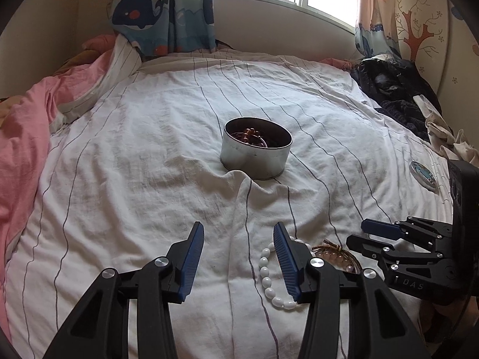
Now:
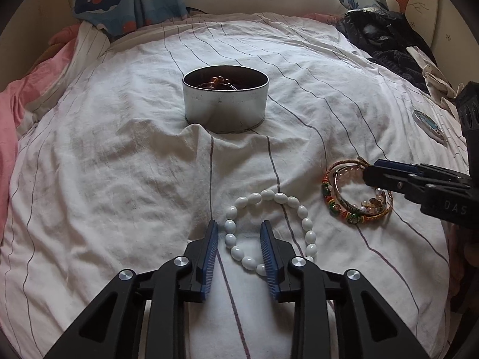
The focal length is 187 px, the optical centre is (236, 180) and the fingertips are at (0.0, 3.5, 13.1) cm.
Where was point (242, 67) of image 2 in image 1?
[270, 122]
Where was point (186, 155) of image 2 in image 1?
[227, 194]
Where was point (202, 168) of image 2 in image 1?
[240, 204]
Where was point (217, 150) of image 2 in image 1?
[252, 192]
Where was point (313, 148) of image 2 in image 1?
[321, 199]
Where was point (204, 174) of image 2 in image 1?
[243, 210]
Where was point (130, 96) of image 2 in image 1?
[173, 131]
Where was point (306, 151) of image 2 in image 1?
[315, 201]
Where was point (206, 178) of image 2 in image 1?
[243, 212]
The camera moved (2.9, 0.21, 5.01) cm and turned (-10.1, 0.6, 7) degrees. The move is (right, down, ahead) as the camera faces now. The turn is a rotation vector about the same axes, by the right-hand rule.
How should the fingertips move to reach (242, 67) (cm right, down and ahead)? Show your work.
Same point in image 1: (270, 122)
Lens distortion: large, but it has little effect on this depth
Corrected for the turn = (270, 122) rotated by (10.1, -0.6, -7) degrees = (261, 80)
Shift in x = 261 - 242 = 19 px
Pixels from centre = 261 - 236 = 25 px
Depth = (focal length * move right - pixels from centre * move ahead) / shift = (187 * 2.9 - 25 * 5.01) / 19 = (542.3 - 125.25) / 19 = 417.05 / 19 = 21.9 cm
Right of the camera ≈ 0.8 cm
Down from the camera ≈ -15.2 cm
Offset = (right, down, depth) - fingertips = (0.8, -15.2, 21.9) - (0.0, 3.5, 13.1) = (0.8, -18.7, 8.8) cm
Between the fingers? no
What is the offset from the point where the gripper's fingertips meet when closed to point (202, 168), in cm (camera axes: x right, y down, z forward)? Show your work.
Same point in image 1: (240, 204)
Lens distortion: small
Corrected for the turn = (240, 204) rotated by (10.1, -0.6, -7) degrees = (239, 170)
Shift in x = 239 - 202 = 37 px
Pixels from centre = 239 - 236 = 3 px
Depth = (focal length * move right - pixels from centre * move ahead) / shift = (187 * 2.9 - 3 * 5.01) / 37 = (542.3 - 15.03) / 37 = 527.27 / 37 = 14.3 cm
Right of the camera = (x - centre x) * depth / focal length = (202 - 236) * 14.3 / 187 = -2.6 cm
Down from the camera = (y - centre y) * depth / focal length = (168 - 180) * 14.3 / 187 = -0.9 cm
Offset = (right, down, depth) - fingertips = (-2.6, -0.9, 14.3) - (0.0, 3.5, 13.1) = (-2.6, -4.4, 1.2) cm
Between the fingers? no
